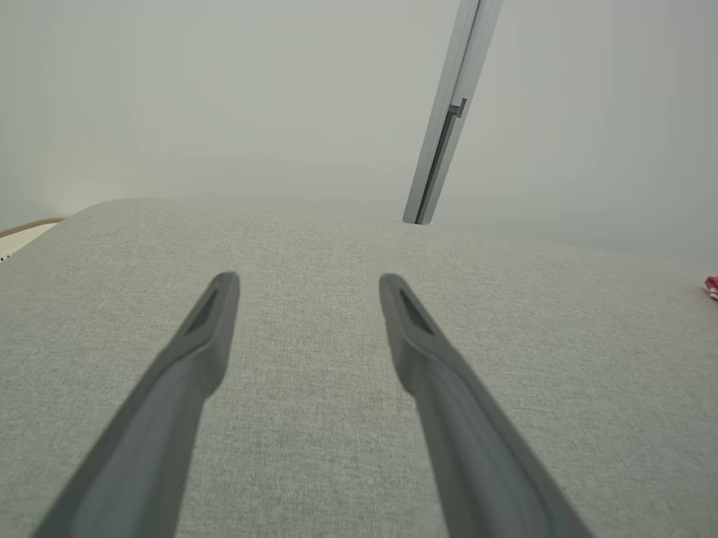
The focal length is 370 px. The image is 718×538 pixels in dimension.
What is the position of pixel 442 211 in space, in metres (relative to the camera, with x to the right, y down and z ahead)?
(0.184, -0.129, 0.836)

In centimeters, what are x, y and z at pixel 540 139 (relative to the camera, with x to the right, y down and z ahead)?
(35.8, -25.8, 75.0)

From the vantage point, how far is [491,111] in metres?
0.72

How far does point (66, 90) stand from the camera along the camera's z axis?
2.089ft

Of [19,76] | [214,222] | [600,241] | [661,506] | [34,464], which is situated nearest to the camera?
[34,464]

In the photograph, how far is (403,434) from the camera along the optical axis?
22.8cm

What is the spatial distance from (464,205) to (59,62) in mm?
860

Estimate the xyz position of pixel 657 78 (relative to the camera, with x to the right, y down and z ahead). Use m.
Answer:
(0.551, -0.353, 0.698)

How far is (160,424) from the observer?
0.202 ft

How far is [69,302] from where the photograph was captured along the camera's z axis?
0.27 metres

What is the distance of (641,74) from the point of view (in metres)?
0.69

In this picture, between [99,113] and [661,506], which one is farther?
[99,113]

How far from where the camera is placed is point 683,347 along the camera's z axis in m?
0.35

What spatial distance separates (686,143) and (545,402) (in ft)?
2.63

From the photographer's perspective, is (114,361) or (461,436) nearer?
(461,436)

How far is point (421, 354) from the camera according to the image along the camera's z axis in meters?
0.08

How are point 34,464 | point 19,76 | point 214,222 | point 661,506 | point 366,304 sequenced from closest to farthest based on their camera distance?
point 34,464 → point 661,506 → point 366,304 → point 214,222 → point 19,76

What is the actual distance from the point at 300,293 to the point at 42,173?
0.80 metres

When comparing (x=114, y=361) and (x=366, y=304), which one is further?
(x=366, y=304)

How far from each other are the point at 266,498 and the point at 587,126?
840 mm

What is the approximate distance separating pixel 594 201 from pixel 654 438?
0.69m

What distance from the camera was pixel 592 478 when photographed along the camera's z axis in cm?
23.0

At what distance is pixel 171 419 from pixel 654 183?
3.317ft
